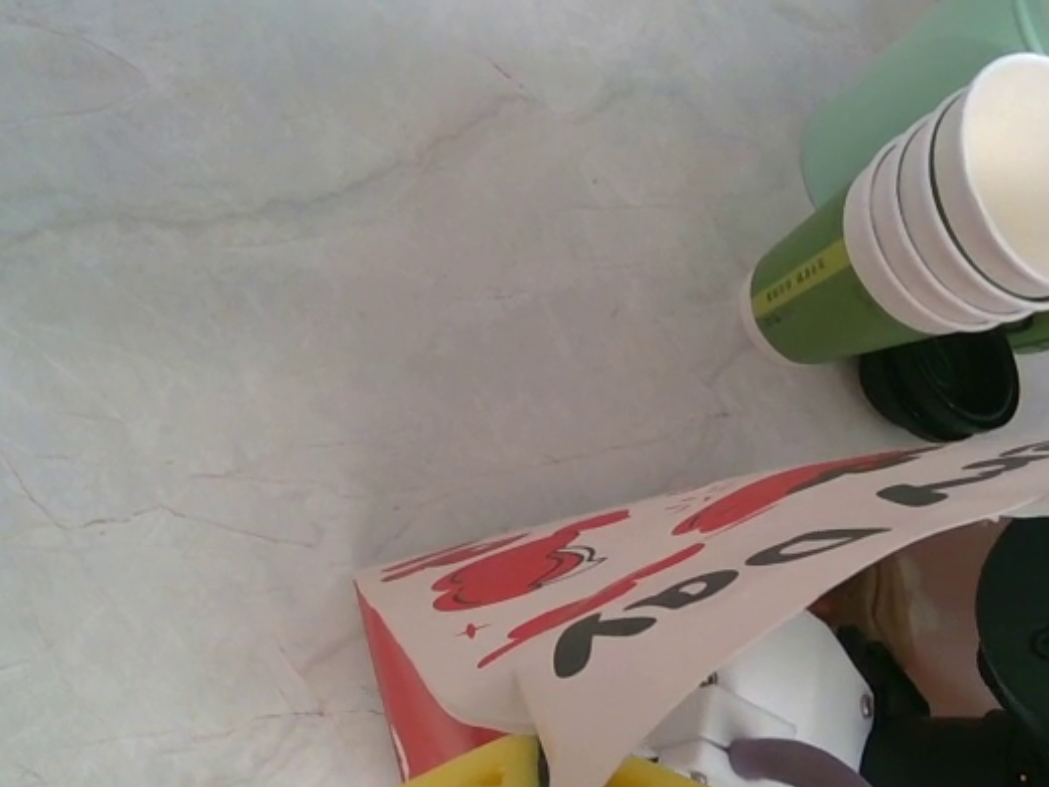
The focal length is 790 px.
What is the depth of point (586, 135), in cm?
39.6
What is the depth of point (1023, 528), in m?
0.133
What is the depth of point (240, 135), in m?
0.337
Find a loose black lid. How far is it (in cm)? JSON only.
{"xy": [951, 381], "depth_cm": 41.8}
